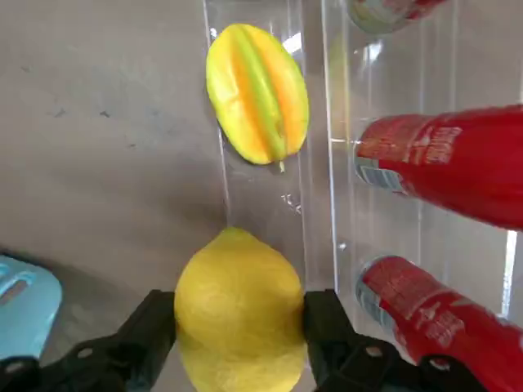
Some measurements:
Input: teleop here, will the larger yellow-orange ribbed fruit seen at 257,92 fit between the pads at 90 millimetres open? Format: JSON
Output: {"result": true}
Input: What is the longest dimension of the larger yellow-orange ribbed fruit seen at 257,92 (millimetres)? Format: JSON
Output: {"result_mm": 102}
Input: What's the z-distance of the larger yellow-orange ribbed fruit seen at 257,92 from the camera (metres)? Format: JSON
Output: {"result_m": 0.216}
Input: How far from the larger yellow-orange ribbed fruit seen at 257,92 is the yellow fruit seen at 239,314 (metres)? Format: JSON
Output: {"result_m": 0.152}
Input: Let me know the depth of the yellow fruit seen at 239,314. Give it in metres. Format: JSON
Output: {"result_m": 0.117}
